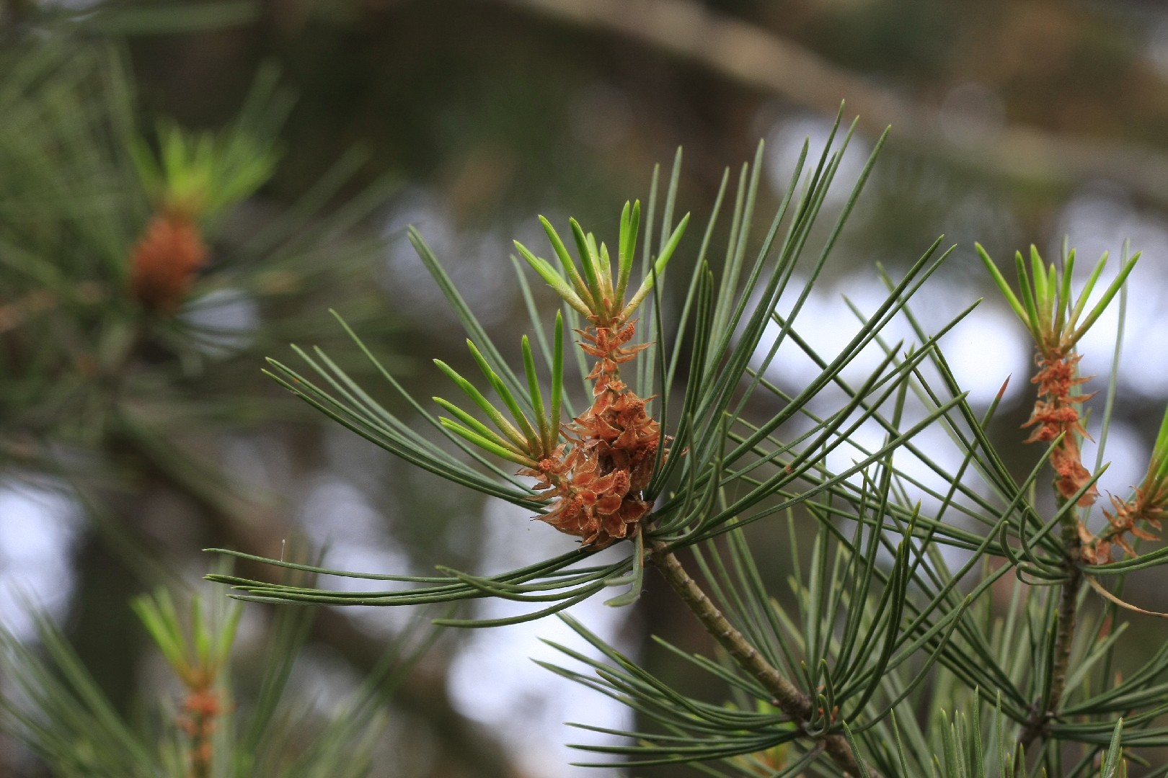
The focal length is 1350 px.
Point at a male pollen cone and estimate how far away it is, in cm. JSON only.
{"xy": [166, 261], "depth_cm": 34.8}
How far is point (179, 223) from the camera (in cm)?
35.6
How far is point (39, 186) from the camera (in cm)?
34.0
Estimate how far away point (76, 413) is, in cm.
35.9
